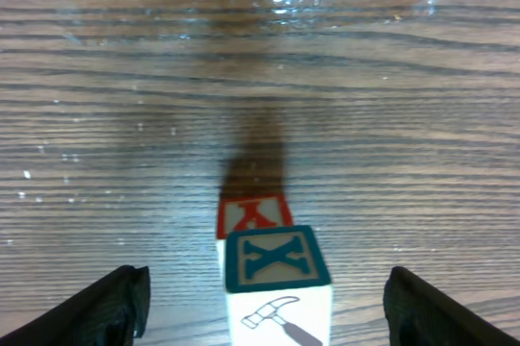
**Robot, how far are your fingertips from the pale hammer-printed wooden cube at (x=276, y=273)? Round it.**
1 centimeter

